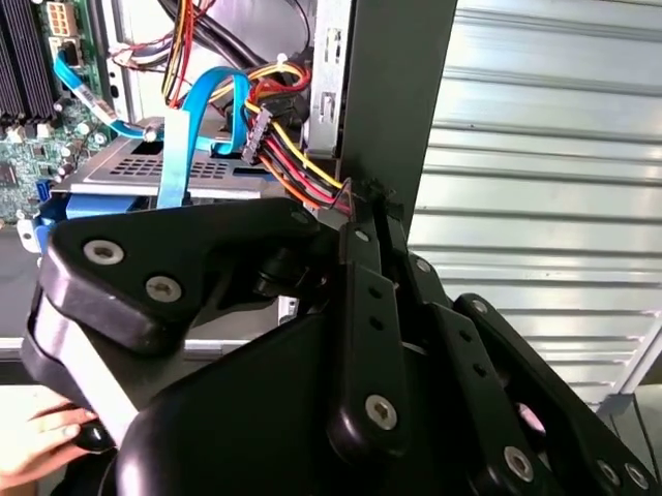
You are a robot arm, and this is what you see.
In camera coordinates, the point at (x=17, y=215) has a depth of 32.5 cm.
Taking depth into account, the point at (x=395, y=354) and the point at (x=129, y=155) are 21.3 cm apart.
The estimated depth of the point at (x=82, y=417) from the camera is 40.6 cm.
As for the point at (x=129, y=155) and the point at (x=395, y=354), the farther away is the point at (x=129, y=155).
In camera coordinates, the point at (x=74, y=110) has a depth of 29.1 cm.
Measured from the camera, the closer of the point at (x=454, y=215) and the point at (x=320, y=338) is the point at (x=320, y=338).
